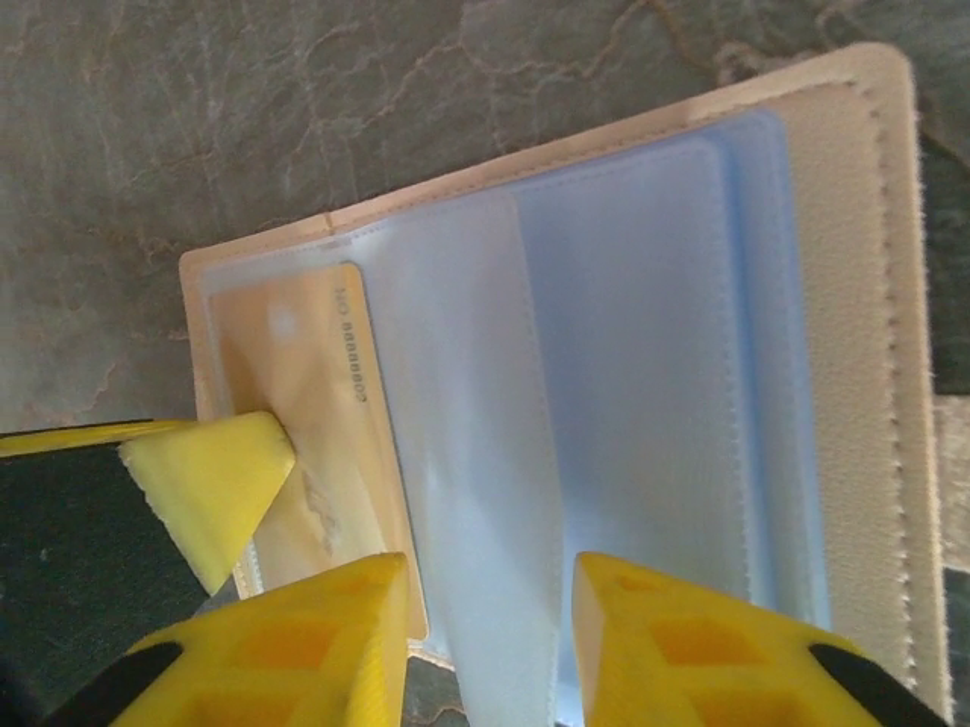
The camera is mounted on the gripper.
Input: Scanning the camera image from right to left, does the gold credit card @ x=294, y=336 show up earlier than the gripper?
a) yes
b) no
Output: b
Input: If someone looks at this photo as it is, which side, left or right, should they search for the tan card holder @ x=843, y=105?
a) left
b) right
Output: b
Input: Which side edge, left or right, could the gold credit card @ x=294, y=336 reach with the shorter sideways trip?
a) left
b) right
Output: a
